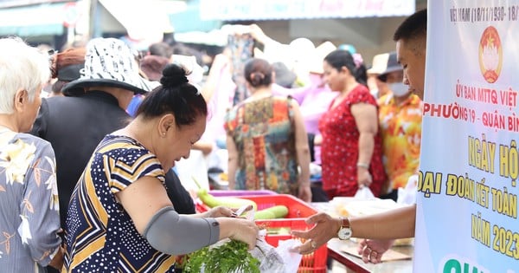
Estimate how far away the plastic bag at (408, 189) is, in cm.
470.3
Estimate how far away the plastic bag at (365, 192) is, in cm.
595.7
